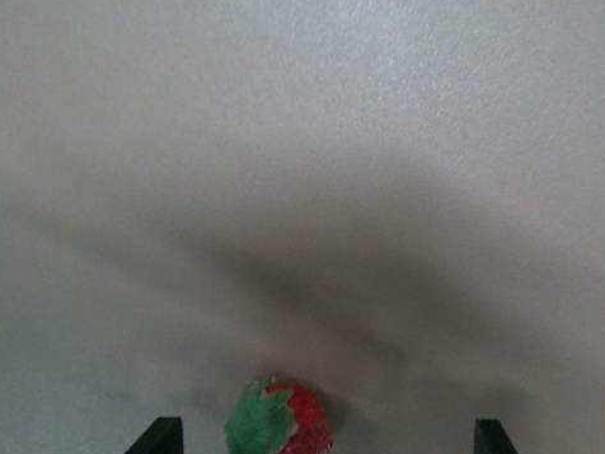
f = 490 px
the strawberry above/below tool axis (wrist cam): 0.6 centimetres up
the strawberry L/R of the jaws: Left
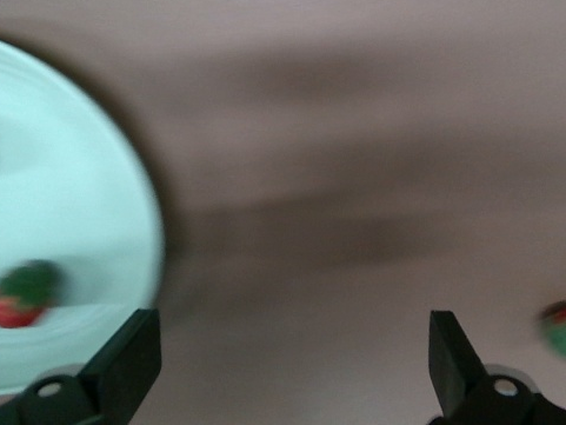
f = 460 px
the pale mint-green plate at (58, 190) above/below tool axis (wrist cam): 3.3 centimetres up
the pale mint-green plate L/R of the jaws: Left
